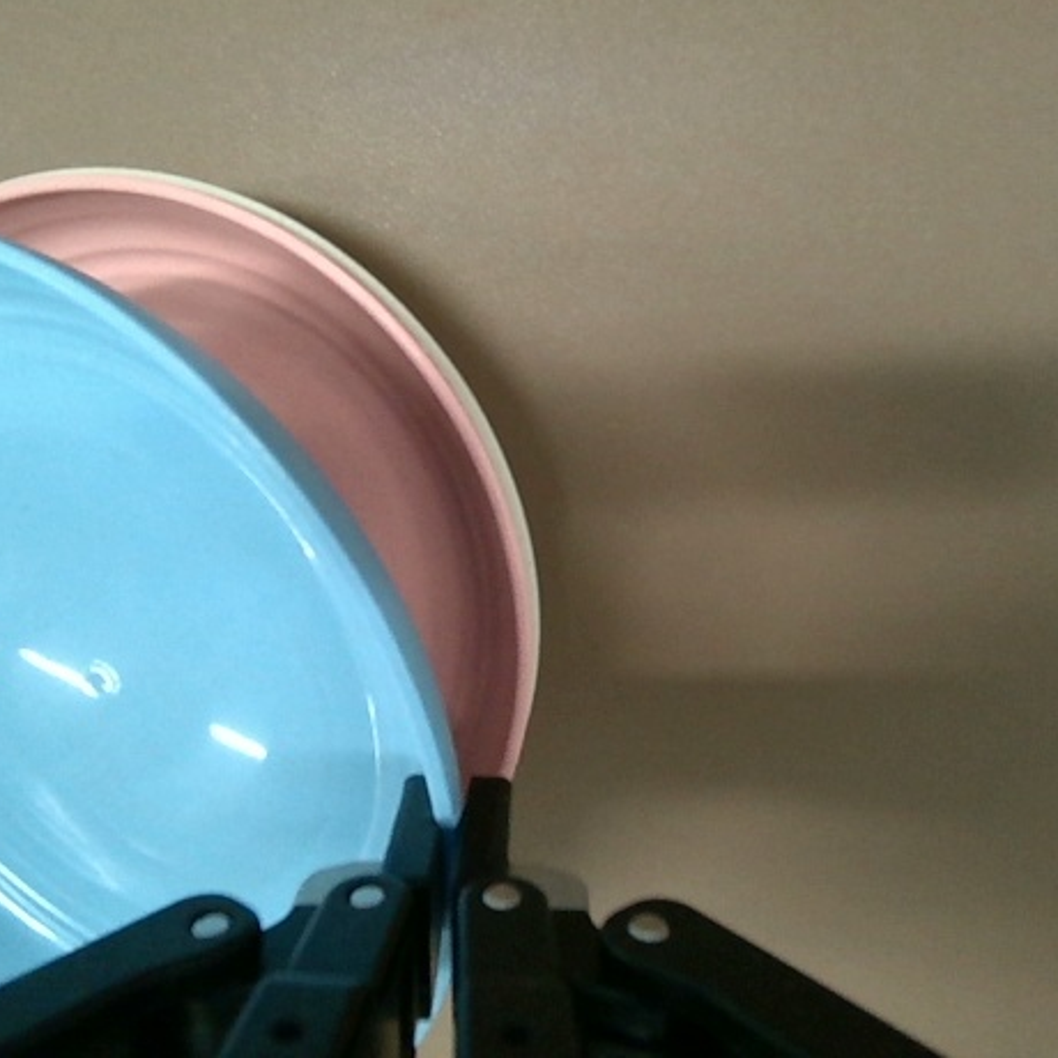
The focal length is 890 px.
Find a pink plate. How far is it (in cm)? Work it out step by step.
Location: (313, 334)
Edge pixels: (83, 171), (537, 651)
Size in the image = √((537 - 83)² + (651 - 171)²) = 661 px
Physical size ≈ 15.1 cm
Depth = focal length × physical size / size in the image = 890 × 15.1 / 661 = 20.3 cm
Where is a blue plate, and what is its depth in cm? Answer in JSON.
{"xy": [104, 672], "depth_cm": 19.8}
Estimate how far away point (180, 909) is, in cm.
11.3
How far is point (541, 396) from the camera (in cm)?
21.5
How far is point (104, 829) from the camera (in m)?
0.212
